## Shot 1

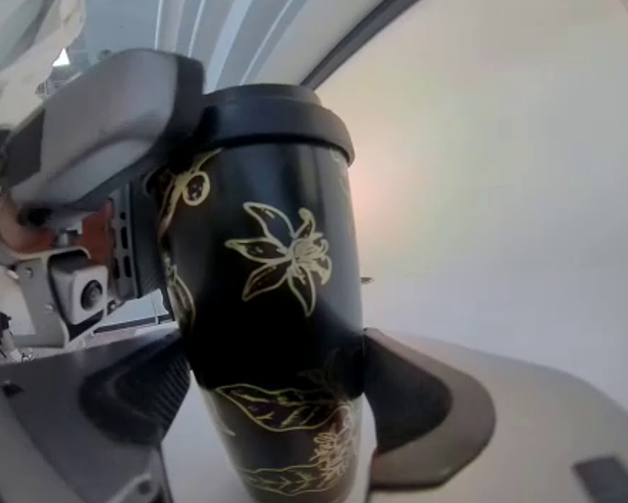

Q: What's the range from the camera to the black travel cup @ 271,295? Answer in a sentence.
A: I'd say 7.3 cm.
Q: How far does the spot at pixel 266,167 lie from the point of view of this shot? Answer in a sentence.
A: The spot at pixel 266,167 sits about 6.8 cm away.
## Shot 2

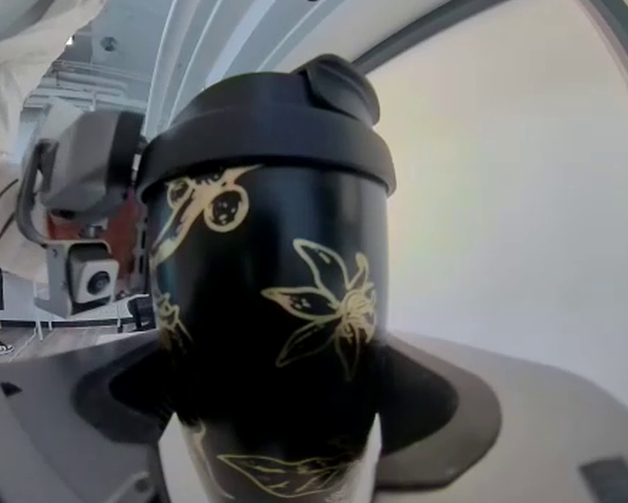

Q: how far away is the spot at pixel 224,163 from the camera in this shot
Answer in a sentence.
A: The camera is 6.1 cm from the spot at pixel 224,163.
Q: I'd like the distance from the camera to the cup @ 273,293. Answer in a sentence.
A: The camera is 6.6 cm from the cup @ 273,293.
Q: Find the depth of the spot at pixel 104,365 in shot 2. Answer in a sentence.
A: I'd estimate 5.7 cm.
